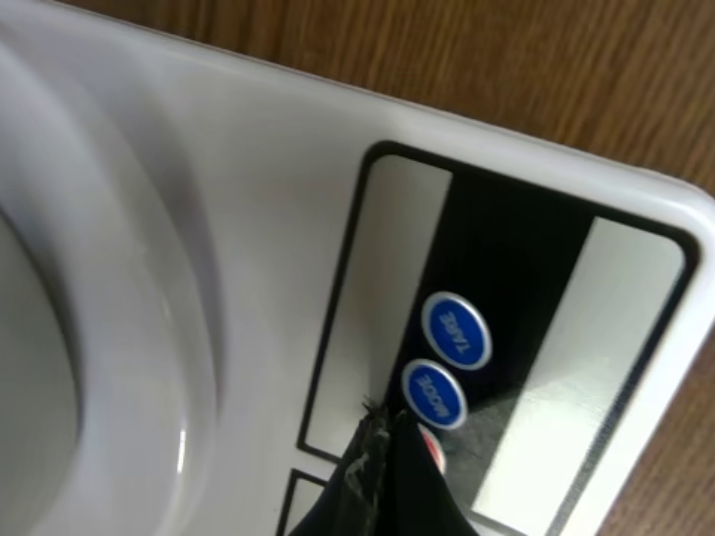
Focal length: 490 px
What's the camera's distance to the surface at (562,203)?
0.07 m
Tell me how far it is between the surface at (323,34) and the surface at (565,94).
0.05 m
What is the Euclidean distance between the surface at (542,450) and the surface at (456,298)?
0.03 m
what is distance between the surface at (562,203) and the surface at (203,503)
0.11 m
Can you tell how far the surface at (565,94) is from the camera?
0.09 m
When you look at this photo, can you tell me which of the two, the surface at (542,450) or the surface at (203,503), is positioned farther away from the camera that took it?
The surface at (203,503)
